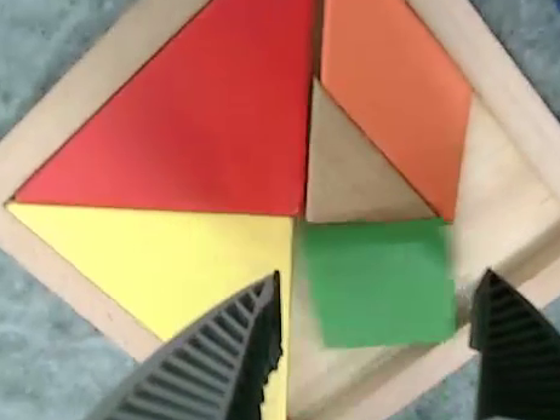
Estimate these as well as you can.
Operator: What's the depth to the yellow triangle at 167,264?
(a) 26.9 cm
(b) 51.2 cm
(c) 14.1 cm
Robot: c
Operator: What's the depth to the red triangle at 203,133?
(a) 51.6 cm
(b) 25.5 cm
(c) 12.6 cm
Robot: c
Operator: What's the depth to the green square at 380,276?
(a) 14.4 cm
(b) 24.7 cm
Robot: a
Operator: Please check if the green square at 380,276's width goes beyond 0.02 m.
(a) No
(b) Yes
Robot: b
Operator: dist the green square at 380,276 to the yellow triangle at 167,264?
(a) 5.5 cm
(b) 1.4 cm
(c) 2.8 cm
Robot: a
